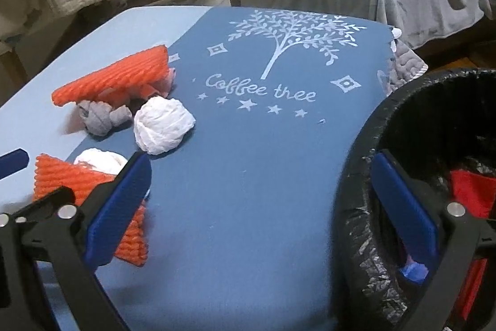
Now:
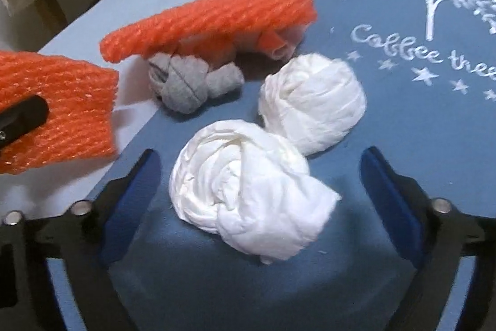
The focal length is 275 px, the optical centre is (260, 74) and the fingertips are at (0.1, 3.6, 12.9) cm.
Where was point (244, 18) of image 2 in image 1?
[123, 79]
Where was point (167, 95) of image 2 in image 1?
[88, 125]
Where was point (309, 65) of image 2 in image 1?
[153, 103]
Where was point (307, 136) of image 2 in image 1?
[152, 141]
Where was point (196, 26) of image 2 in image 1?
[100, 84]
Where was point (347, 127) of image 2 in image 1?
[177, 136]
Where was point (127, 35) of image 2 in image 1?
[65, 90]
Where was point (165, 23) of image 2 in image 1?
[85, 83]
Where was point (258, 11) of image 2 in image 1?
[131, 74]
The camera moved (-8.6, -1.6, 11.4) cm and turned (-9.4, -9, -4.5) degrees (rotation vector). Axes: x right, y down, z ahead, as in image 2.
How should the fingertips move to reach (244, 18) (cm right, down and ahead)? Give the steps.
Same point in image 1: (123, 79)
Lens distortion: too large to triangulate
Estimated depth ≈ 15.7 cm
Right of the camera = (x - centre x) * depth / focal length = (244 - 260) * 15.7 / 275 = -0.9 cm
Down from the camera = (y - centre y) * depth / focal length = (18 - 74) * 15.7 / 275 = -3.2 cm
From the fingertips = (right, down, depth) - fingertips = (-0.9, -3.2, 15.7) - (0.1, 3.6, 12.9) = (-1.0, -6.8, 2.8) cm
Is that point where the fingertips would close? no
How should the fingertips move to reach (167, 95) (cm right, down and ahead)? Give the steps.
Same point in image 1: (88, 125)
Lens distortion: too large to triangulate
Estimated depth ≈ 16.6 cm
Right of the camera ≈ -5.9 cm
Down from the camera ≈ 1.3 cm
From the fingertips = (right, down, depth) - fingertips = (-5.9, 1.3, 16.6) - (0.1, 3.6, 12.9) = (-6.0, -2.3, 3.7) cm
Is that point where the fingertips would close? no
